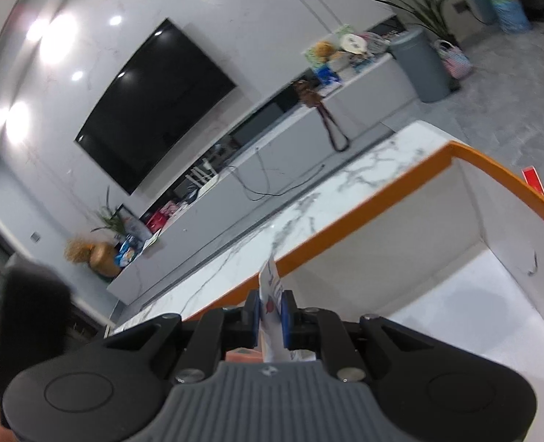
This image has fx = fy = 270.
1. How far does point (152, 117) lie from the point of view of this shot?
It's roughly 1.643 m from the lens.
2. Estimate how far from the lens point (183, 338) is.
Maybe 0.082 m.
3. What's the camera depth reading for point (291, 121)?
Looks like 1.570 m.
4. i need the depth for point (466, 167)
About 0.157 m.
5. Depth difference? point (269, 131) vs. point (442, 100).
Point (269, 131) sits 0.561 m further back.
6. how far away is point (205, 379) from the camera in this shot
It's roughly 0.053 m from the lens.
